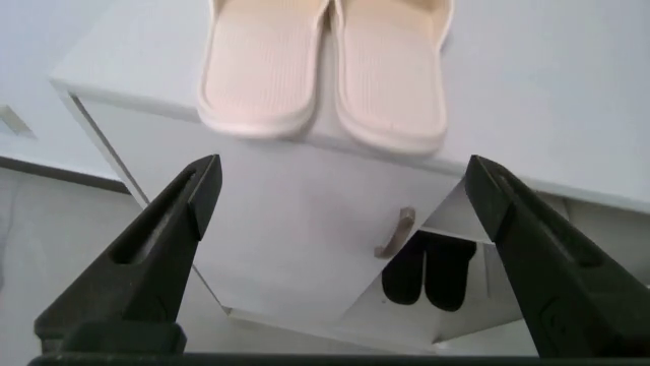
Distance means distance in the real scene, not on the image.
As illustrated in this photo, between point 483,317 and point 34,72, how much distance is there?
0.913 metres

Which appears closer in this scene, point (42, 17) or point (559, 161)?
point (559, 161)

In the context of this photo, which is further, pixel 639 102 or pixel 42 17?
pixel 42 17

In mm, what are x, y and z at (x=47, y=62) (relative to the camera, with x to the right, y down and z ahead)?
(-456, -197, 553)

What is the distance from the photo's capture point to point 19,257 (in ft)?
3.340

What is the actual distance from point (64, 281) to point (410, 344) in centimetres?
100.2

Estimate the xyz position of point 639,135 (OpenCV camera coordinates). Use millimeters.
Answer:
(260, -37, 270)

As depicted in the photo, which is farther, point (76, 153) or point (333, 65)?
point (76, 153)

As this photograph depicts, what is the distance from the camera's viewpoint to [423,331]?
82.2 centimetres

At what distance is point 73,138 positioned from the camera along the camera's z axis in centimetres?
71.2

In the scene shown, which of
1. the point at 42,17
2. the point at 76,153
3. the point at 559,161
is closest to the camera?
the point at 559,161

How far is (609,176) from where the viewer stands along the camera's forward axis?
0.241 metres

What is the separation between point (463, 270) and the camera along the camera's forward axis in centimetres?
65.5

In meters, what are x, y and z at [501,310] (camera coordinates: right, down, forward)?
(0.307, 0.222, 0.566)

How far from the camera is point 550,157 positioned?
24.9 centimetres

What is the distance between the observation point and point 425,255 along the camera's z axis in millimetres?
676

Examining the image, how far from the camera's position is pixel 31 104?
2.092ft

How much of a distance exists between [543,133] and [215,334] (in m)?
0.945

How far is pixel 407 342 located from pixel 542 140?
70.0cm

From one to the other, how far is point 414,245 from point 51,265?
42.19 inches

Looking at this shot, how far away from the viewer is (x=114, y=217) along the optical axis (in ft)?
3.425

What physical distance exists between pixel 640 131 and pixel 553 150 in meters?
0.092

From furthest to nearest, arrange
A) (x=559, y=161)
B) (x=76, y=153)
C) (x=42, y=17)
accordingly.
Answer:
(x=76, y=153), (x=42, y=17), (x=559, y=161)
